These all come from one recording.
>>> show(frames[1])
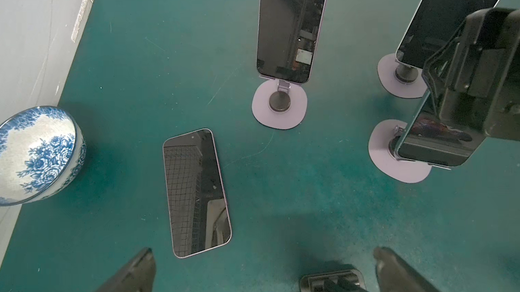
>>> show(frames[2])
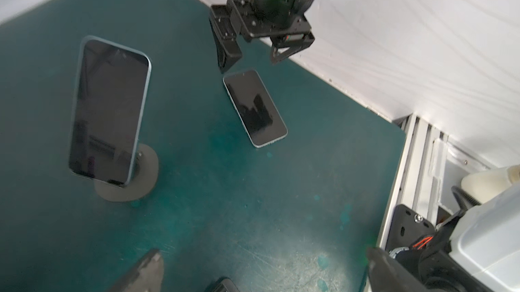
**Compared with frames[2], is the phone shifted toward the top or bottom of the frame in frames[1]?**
bottom

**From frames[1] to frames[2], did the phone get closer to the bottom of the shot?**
no

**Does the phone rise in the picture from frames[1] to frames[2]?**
yes

